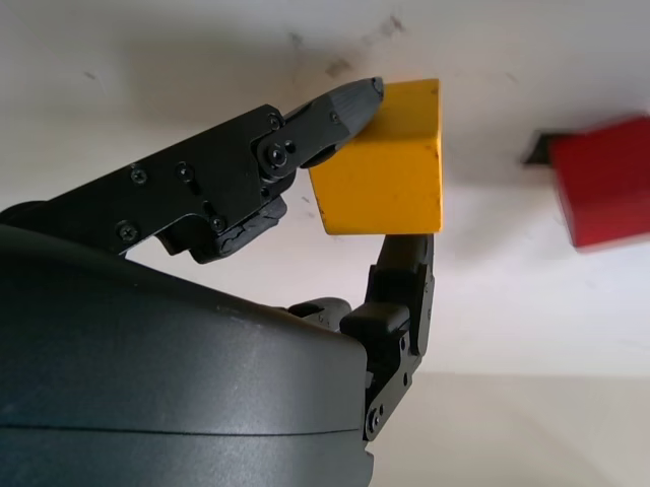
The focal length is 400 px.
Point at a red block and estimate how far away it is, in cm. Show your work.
Position in the image: (601, 166)
Endpoints: (598, 130), (623, 236)
Apparent size = √((623 - 598)² + (236 - 130)²) = 109 px
Actual size ≈ 5.7 cm
Depth = focal length × actual size / apparent size = 400 × 5.7 / 109 = 20.9 cm
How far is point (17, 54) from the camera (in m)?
0.184
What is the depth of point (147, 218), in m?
0.077
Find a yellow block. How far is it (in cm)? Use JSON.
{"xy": [380, 187], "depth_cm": 13.5}
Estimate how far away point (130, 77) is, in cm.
19.2
